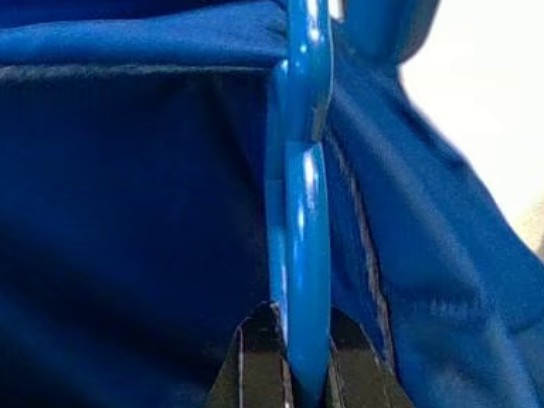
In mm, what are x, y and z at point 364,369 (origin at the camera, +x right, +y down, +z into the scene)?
(13, 23, 79)

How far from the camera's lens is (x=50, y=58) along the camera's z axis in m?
0.109

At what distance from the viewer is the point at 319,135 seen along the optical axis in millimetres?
87

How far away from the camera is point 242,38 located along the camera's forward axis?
11.4 centimetres

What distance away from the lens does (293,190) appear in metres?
0.083

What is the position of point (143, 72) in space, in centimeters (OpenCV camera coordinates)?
(-2.9, -2.9, 12.6)

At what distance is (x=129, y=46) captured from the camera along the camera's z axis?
0.108 m

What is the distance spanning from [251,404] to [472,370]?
7.3 centimetres

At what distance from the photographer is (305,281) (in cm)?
8.0

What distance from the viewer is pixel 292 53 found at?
0.083 m

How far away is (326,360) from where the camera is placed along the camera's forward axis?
0.079 metres

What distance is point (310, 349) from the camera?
0.078 meters

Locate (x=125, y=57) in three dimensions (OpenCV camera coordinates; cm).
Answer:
(-2.8, -2.8, 10.9)
